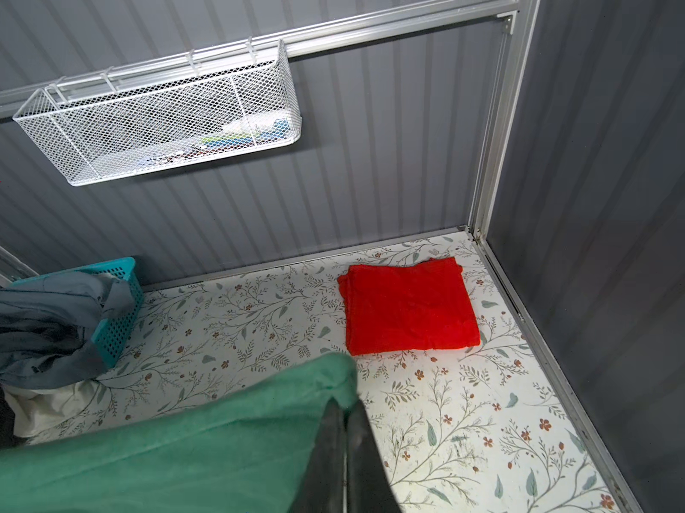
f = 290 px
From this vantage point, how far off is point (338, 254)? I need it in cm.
77.1 cm
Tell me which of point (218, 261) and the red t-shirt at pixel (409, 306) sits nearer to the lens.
the red t-shirt at pixel (409, 306)
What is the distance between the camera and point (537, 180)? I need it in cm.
50.2 cm
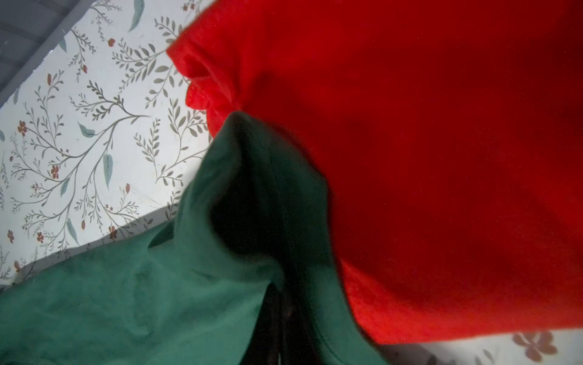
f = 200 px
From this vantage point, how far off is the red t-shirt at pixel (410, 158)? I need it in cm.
8.3 cm
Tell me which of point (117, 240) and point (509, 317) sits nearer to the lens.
point (509, 317)
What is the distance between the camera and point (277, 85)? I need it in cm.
10.3 cm
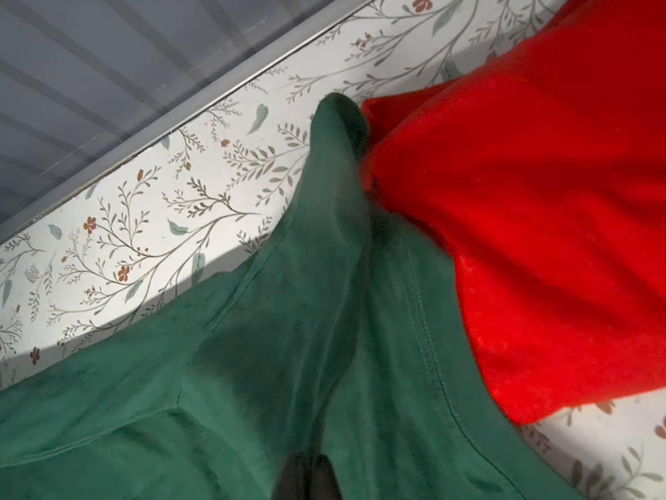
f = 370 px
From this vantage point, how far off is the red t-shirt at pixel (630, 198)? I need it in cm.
18.9 cm
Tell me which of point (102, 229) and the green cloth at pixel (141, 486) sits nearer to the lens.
the green cloth at pixel (141, 486)
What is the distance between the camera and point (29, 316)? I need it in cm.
39.1 cm
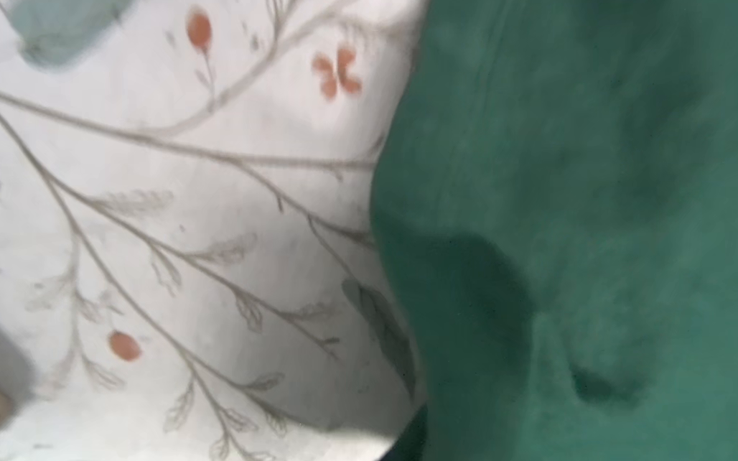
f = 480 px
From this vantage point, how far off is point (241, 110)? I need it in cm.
11.3 cm
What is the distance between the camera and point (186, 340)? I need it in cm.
11.4 cm
